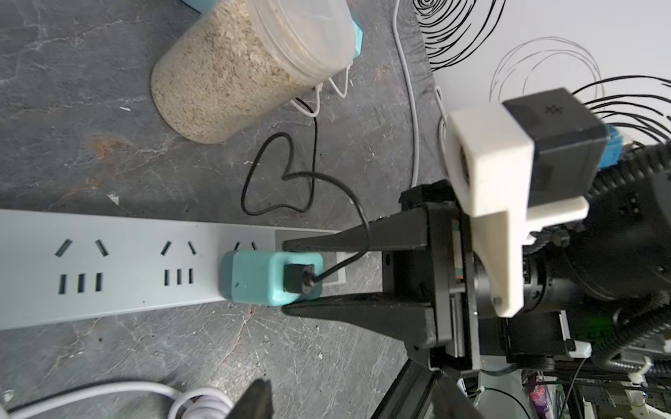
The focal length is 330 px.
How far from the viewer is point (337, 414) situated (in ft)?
0.96

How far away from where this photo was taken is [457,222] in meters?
0.19

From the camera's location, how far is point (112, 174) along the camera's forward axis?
0.642ft

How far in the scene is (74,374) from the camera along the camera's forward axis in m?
0.17

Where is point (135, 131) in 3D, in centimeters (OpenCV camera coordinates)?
(-12.2, -4.5, 21.0)

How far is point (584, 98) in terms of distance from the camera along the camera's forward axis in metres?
0.59

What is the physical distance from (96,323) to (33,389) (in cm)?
3.2

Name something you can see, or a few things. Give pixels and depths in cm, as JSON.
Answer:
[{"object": "power strip", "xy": [33, 277], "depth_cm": 14.0}]

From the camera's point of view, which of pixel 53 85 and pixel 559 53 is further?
pixel 559 53

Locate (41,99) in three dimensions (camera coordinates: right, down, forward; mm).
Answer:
(-150, -53, 177)

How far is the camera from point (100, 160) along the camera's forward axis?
192mm

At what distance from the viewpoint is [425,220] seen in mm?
186

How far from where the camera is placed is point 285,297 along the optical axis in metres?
0.19

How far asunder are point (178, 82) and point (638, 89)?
28.26 inches

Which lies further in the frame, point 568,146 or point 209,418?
point 209,418

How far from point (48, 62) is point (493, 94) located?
70.6cm

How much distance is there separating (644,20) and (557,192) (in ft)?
2.13

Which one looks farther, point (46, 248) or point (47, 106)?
point (47, 106)
